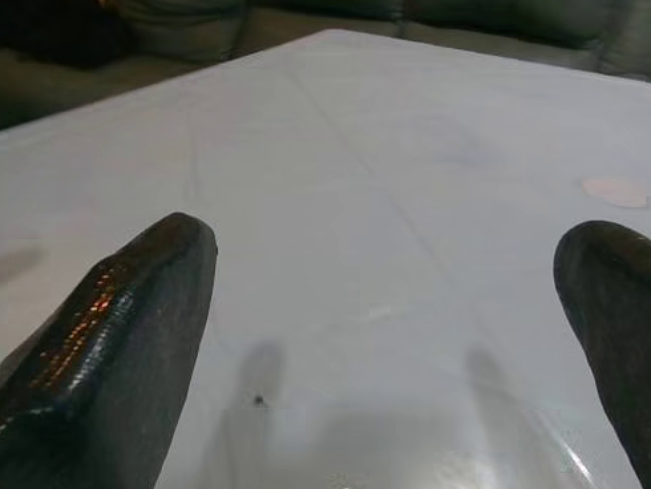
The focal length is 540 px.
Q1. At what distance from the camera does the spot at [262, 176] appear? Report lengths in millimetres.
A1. Roughly 333 millimetres

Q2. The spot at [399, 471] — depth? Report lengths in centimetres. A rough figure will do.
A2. Roughly 16 centimetres

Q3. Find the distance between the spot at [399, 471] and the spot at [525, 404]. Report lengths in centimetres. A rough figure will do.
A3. Roughly 6 centimetres

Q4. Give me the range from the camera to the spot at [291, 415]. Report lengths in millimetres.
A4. Roughly 179 millimetres

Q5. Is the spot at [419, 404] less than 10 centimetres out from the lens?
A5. No

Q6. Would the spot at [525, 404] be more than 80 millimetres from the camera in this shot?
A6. Yes

